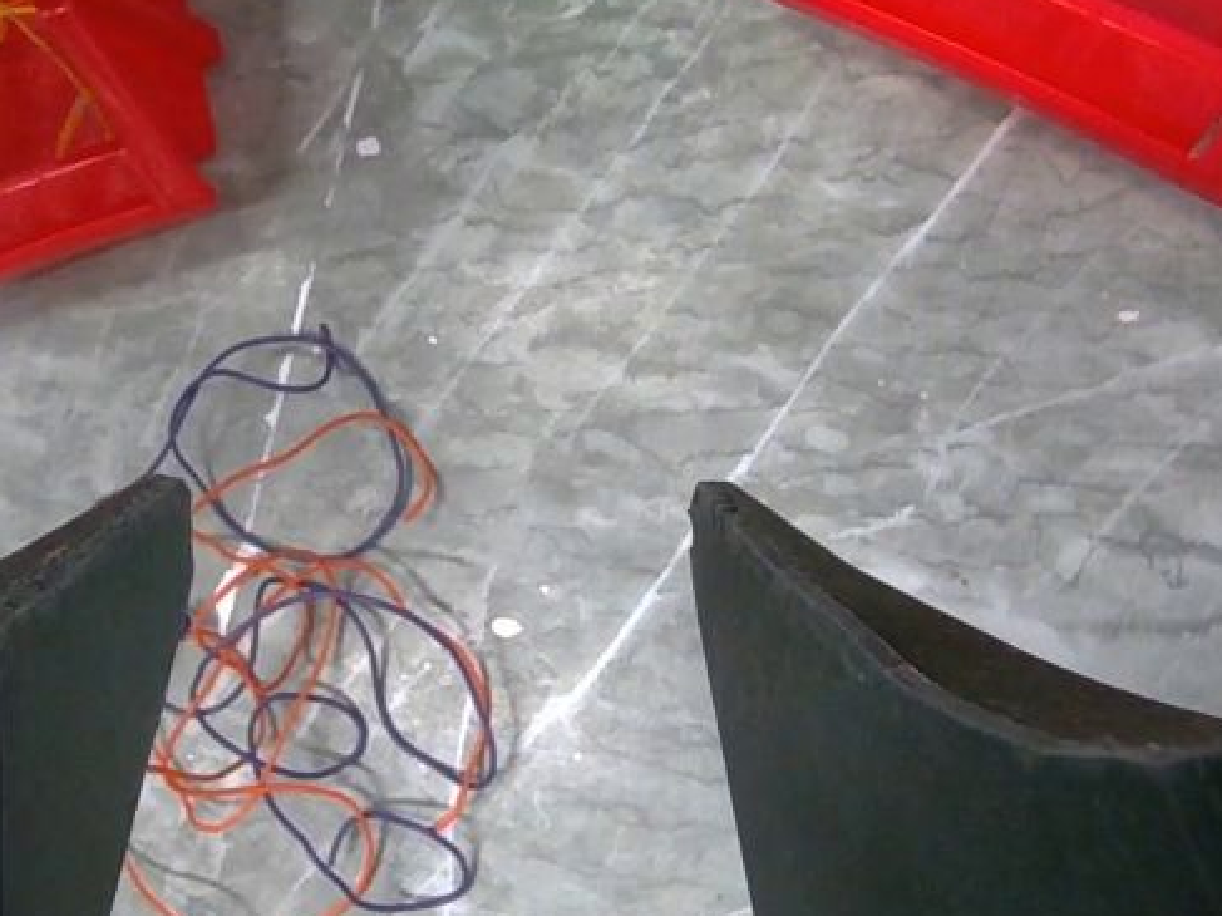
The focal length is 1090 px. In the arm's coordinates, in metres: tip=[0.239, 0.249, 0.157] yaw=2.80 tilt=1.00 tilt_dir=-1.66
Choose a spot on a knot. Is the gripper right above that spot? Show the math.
Knot: pixel (309, 596)
Going straight down, the gripper lands at: (659, 480)
Offset right in the image ≈ -0.102 m
Offset up in the image ≈ -0.034 m
Image right, in the arm's axes = (cos(yaw), sin(yaw)) = (cos(2.80), sin(2.80)) = (-0.942, 0.335)
Image up, in the arm's axes = (-sin(yaw), cos(yaw)) = (-0.335, -0.942)
Move = offset right × image right + offset up × image up = -0.102 × (-0.942, 0.335) + (-0.034) × (-0.335, -0.942) = (0.107, -0.002) m
Goal = tip + move = (0.239, 0.249) + (0.107, -0.002) = (0.346, 0.247) m
Length of the move = √(0.107² + (-0.002)²) = 0.107 m
Lined up (within 0.02 m)? 0.107 ≥ 0.02, so no
